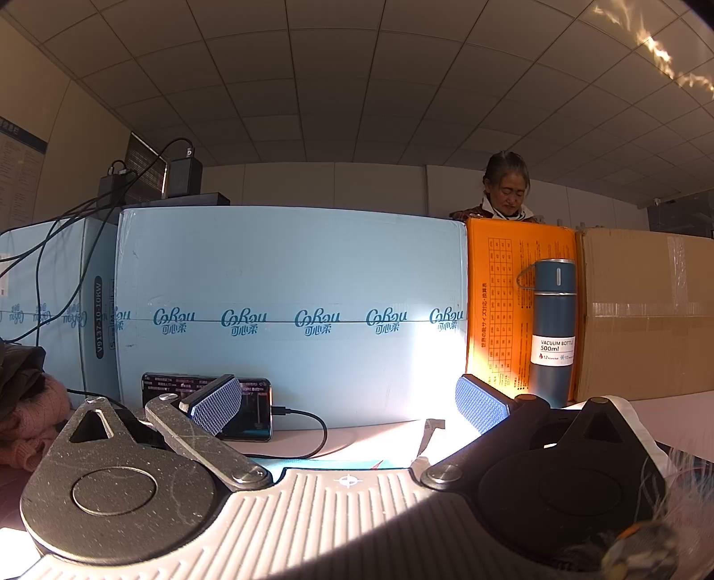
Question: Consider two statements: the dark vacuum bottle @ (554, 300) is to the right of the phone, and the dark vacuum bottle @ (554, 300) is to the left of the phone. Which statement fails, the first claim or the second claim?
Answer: The second claim.

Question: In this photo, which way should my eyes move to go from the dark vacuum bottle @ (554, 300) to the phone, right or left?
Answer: Left.

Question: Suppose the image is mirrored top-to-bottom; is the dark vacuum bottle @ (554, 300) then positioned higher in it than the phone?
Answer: No.

